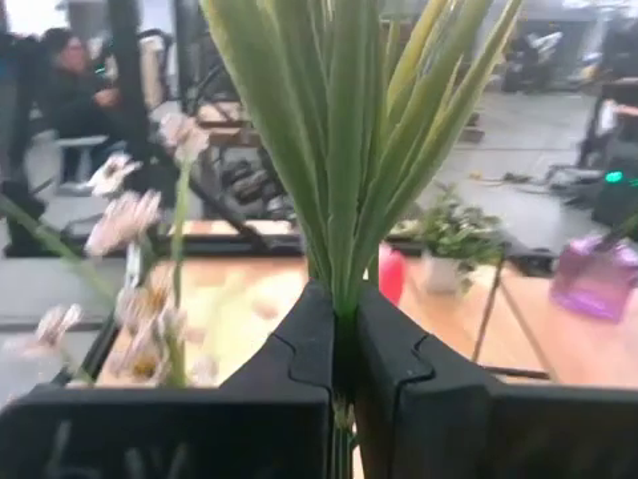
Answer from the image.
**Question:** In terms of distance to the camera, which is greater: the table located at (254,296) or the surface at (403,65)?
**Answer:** the table located at (254,296)

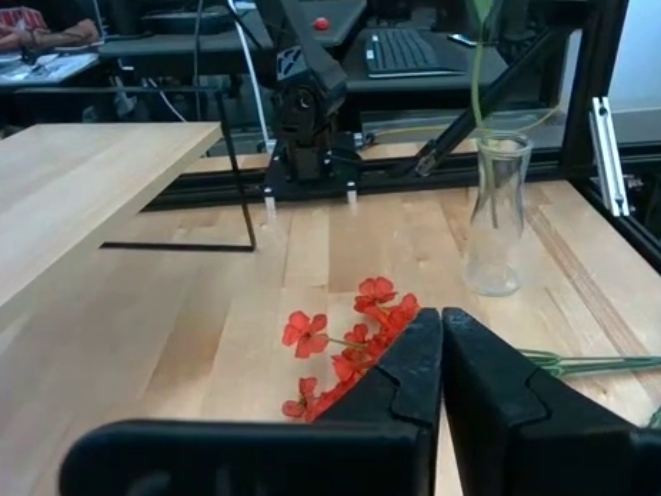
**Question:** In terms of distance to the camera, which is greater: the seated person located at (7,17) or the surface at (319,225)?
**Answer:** the seated person located at (7,17)

